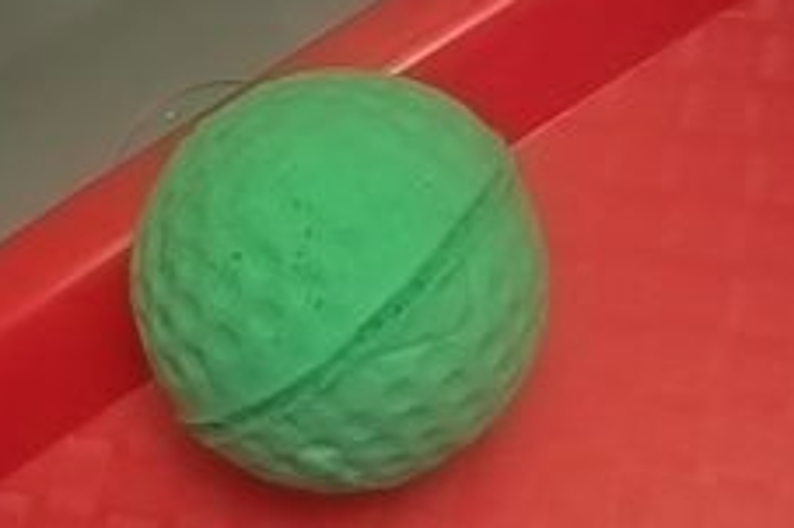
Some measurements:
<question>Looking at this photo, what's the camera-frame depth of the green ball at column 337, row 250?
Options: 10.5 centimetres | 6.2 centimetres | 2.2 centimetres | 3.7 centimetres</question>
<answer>10.5 centimetres</answer>
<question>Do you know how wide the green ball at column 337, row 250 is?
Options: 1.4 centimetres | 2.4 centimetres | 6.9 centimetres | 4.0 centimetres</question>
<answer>4.0 centimetres</answer>
